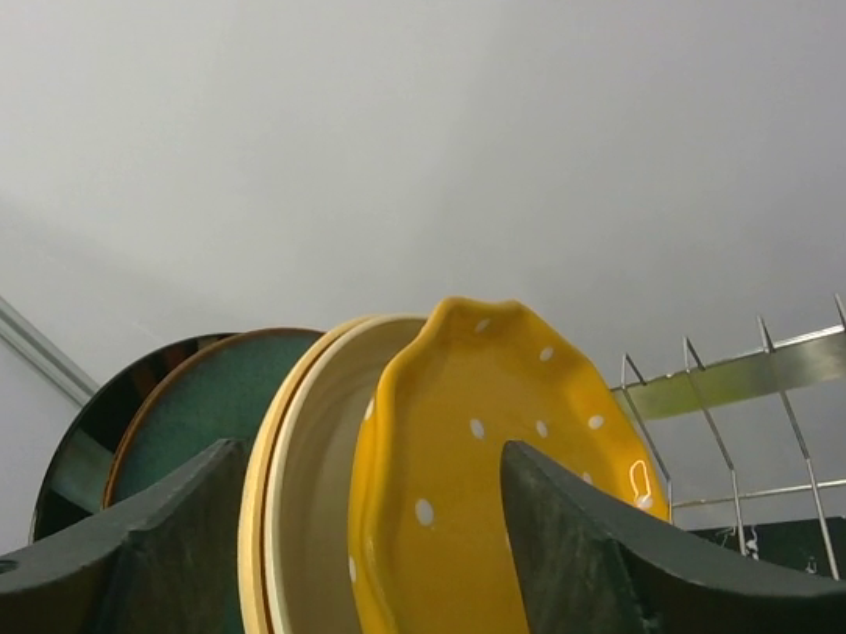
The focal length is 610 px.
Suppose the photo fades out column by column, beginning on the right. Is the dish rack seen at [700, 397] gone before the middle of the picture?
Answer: Yes.
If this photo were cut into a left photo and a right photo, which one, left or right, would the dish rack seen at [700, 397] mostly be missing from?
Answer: Left.
